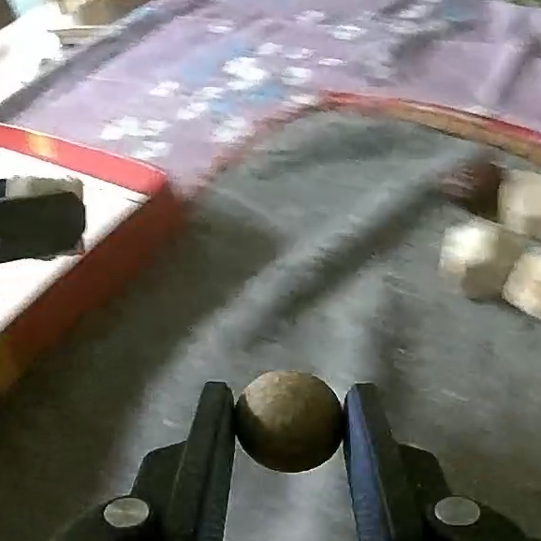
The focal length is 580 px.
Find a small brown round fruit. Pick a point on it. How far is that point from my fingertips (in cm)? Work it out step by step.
Where the fingertips would meet: at (282, 415), depth ~ 12.9 cm
Small brown round fruit: at (290, 420), depth ~ 11.3 cm
Forward = object depth - fingertip depth = 11.3 - 12.9 = -1.6 cm
Right of the fingertips ~ 0.1 cm
Down from the fingertips ~ -0.3 cm
Distance = sqrt(forward**2 + right**2 + down**2) = sqrt((-1.6)**2 + 0.1**2 + (-0.3)**2) = 1.6 cm
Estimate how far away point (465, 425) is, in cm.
18.9
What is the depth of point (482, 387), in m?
0.198
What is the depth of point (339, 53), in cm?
40.0
